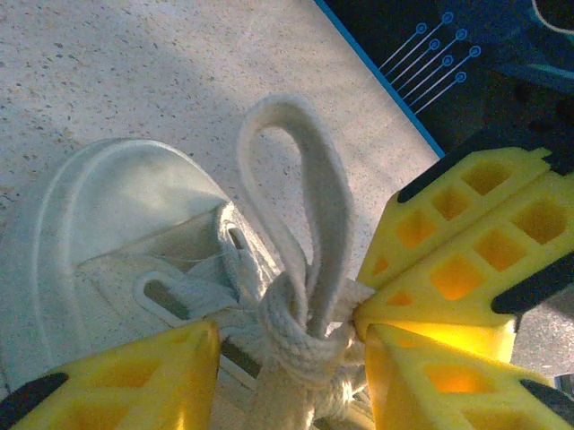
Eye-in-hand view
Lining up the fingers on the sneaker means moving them 54 millimetres to the left and 12 millimetres up.
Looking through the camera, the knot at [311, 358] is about 82 millimetres away.
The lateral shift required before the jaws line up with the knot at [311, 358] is 5 millimetres to the right.
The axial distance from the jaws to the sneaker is 27 millimetres.
